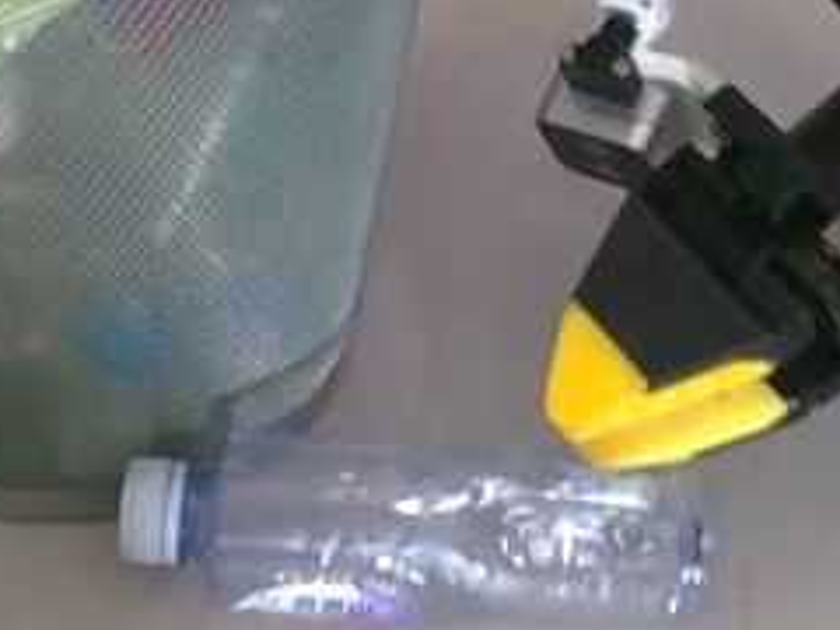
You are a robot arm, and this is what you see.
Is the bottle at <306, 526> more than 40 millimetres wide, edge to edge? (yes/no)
Yes
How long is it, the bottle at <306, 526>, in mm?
Lengthwise, the bottle at <306, 526> comes in at around 194 millimetres.
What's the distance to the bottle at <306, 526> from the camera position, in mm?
The bottle at <306, 526> has a depth from the camera of 421 millimetres.
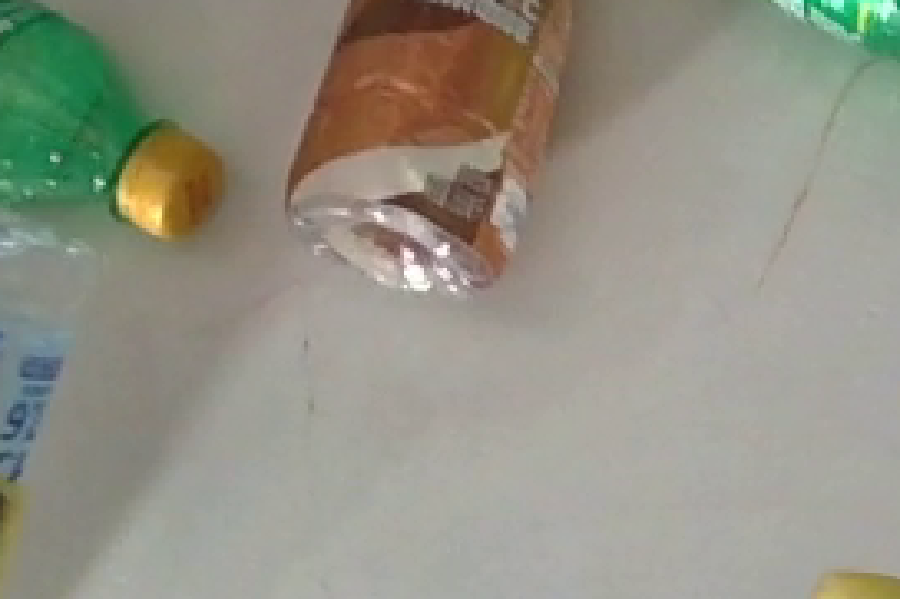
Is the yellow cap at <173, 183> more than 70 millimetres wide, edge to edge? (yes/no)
No
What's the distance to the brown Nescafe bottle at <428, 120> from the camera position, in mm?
The brown Nescafe bottle at <428, 120> has a depth from the camera of 302 millimetres.
